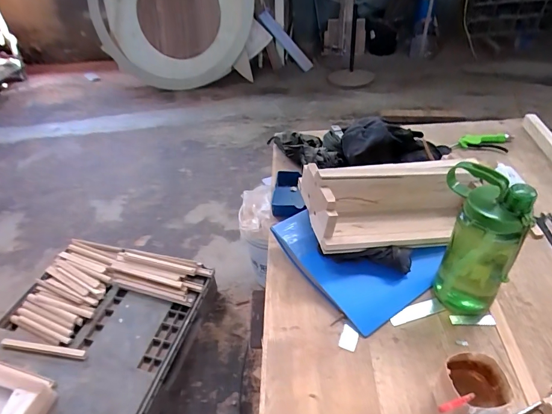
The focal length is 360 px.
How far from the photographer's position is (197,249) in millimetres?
1855

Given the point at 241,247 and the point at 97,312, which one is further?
the point at 241,247

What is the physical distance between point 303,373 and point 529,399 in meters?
0.348

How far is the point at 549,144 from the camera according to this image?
1033mm

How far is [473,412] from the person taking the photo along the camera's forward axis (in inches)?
19.13

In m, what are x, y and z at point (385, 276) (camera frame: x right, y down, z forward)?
(0.219, 0.139, 0.731)

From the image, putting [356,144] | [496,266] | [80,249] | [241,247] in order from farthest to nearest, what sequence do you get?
[241,247], [80,249], [356,144], [496,266]

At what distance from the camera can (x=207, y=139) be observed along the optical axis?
2.512 metres

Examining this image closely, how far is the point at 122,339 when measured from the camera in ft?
4.450

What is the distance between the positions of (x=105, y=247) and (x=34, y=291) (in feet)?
1.048

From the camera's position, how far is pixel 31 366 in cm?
127.3

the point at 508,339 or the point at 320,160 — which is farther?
the point at 320,160

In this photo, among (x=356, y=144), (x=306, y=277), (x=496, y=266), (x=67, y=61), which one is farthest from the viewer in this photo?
(x=67, y=61)

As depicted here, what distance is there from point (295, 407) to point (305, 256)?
29.1 cm

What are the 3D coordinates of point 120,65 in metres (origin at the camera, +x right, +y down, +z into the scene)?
(-1.005, -0.917, 2.314)

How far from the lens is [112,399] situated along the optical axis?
119.3 centimetres

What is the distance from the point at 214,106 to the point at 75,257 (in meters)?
1.531

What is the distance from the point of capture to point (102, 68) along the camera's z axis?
2.397 m

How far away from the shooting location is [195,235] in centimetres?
196.1

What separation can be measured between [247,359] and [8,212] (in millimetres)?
1620

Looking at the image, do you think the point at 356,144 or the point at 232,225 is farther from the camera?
the point at 232,225

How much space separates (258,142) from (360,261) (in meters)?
1.869

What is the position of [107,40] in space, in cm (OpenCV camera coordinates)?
(-98.7, -97.4, 209.2)
